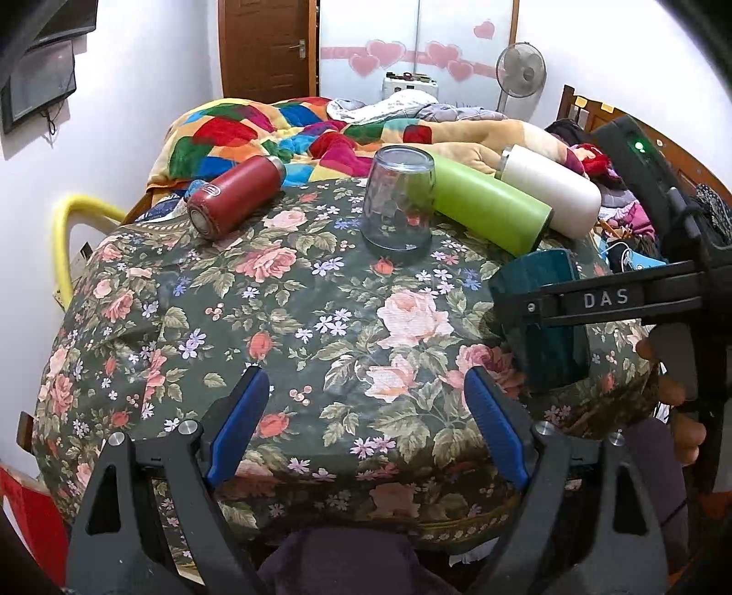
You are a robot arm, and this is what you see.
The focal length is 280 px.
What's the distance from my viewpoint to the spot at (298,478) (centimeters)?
I'd estimate 14 centimeters.
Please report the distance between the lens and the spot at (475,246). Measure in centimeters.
Its depth is about 27 centimeters.
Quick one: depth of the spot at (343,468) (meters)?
The depth is 0.15 meters.
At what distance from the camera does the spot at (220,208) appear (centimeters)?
Maybe 24 centimeters.
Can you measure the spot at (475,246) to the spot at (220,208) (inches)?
Roughly 10 inches in a straight line.
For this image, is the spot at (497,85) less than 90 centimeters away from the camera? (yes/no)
no
